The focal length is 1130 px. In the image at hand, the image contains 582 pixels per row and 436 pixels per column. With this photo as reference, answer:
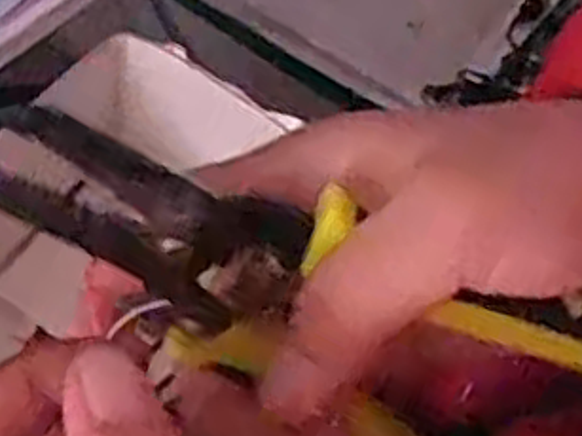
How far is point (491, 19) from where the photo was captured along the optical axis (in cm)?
111.3

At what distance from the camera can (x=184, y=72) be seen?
0.401m

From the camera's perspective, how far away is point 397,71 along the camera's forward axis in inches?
44.83

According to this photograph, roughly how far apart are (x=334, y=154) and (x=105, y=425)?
8.1 cm

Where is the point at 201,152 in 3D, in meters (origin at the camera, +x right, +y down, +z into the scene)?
(-0.032, -0.023, 0.404)

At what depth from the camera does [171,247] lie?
0.246 m

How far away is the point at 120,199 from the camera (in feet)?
0.792

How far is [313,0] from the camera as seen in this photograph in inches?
44.19

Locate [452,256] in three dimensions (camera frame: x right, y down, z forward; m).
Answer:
(0.033, 0.008, 0.235)

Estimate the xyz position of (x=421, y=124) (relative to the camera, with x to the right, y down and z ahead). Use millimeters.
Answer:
(29, -21, 251)

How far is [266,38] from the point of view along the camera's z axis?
34.12 inches

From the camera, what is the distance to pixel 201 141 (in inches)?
15.89

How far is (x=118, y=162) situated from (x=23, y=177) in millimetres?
21

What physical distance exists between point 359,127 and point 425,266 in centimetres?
3.7

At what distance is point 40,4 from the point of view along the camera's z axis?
497mm
